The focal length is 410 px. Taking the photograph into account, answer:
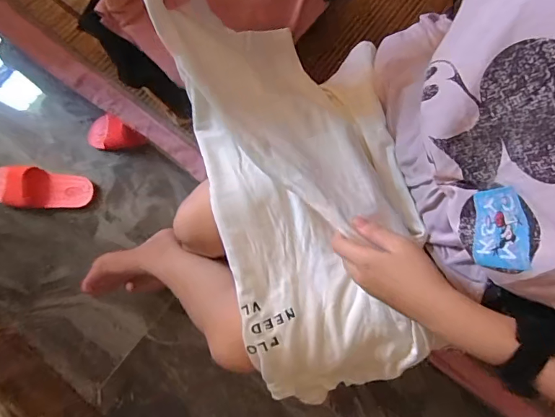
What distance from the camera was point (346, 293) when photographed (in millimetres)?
465

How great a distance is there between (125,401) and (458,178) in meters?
0.869

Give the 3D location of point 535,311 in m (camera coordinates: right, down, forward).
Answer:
(0.219, 0.087, 0.340)

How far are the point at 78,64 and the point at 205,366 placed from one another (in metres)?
0.654

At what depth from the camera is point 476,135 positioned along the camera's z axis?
0.289 meters

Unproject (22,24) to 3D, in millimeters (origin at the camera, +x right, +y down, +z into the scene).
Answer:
(-379, -276, 613)

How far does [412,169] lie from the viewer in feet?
1.416

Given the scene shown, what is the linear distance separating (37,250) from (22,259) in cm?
3.9

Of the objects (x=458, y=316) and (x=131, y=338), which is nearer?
(x=458, y=316)

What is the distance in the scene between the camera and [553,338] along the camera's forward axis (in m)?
0.320

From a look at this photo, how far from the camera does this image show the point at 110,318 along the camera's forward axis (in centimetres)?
94.2

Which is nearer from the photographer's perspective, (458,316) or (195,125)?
(458,316)

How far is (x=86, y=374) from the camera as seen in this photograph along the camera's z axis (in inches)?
37.34

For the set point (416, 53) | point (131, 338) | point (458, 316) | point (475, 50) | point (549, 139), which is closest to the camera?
point (549, 139)

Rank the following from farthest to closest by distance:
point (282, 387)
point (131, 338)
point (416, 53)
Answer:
point (131, 338) > point (282, 387) > point (416, 53)

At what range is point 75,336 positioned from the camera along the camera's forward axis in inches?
38.57

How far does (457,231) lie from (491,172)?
6.6 centimetres

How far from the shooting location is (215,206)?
48.5 cm

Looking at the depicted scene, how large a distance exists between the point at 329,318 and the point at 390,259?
125mm

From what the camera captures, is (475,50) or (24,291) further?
(24,291)

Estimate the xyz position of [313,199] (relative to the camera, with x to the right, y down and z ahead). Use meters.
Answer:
(0.038, -0.010, 0.418)

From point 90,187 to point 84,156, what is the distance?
7.8 centimetres

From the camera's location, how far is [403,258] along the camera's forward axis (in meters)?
0.376
